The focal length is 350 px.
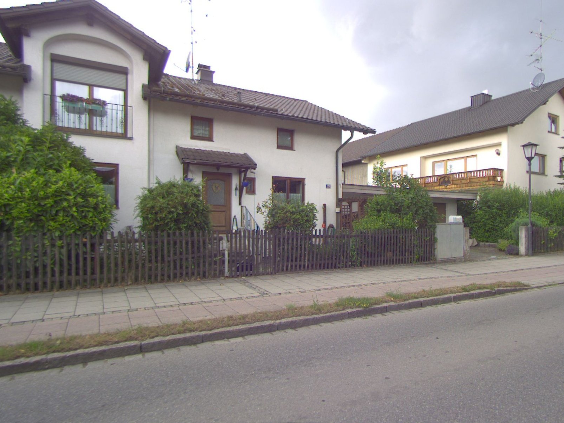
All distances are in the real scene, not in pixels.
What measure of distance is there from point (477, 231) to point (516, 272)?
1045 centimetres

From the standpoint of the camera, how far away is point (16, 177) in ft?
20.2

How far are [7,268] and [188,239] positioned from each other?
3103 millimetres

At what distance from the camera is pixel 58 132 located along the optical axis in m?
8.28

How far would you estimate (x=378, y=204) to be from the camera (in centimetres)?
1074

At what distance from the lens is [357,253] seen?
33.2ft

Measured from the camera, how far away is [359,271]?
8.42 m

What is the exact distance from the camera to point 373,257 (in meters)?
9.66

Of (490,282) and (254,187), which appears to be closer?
(490,282)

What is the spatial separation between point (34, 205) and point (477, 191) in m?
23.1

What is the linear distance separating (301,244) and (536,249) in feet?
36.3

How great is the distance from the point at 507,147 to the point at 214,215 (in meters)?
18.5

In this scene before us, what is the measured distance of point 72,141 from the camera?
9.87m

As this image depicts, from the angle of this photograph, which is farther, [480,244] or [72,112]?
[480,244]

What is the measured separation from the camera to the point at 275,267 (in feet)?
29.1

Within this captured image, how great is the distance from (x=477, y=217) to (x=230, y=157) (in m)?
14.2

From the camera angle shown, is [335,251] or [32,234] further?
[335,251]

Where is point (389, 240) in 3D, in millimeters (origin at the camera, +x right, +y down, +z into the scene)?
(3106, 794, 9914)

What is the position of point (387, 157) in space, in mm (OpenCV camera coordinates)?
(8860, -4348, 28911)

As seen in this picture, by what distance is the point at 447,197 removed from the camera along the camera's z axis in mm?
19622

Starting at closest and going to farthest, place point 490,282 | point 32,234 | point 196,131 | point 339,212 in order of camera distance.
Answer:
point 32,234
point 490,282
point 196,131
point 339,212

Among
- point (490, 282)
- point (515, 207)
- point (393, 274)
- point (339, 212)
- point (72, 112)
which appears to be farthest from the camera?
point (515, 207)

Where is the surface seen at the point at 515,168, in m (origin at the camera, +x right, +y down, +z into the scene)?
(14.46, -2.54, 21.00)
